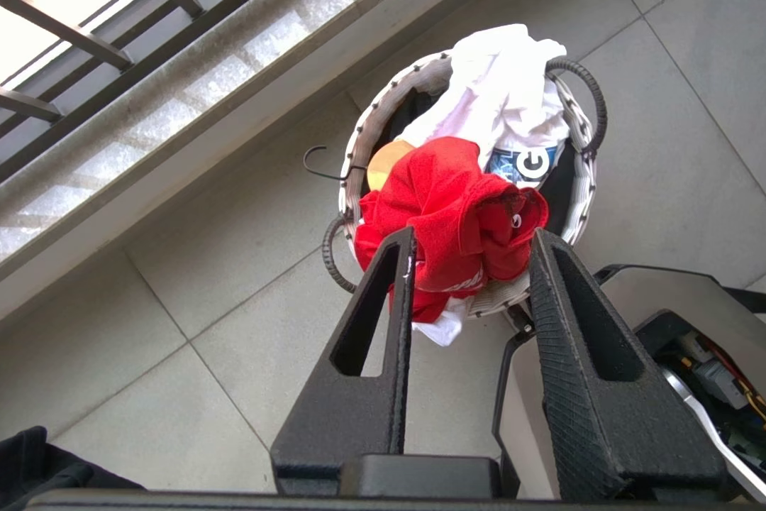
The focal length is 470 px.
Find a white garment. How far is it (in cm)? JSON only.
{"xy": [498, 108], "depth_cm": 64.9}
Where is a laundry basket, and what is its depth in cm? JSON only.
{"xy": [426, 75], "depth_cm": 69.0}
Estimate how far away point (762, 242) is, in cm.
103.0
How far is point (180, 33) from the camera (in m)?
0.684
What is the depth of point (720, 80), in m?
0.998
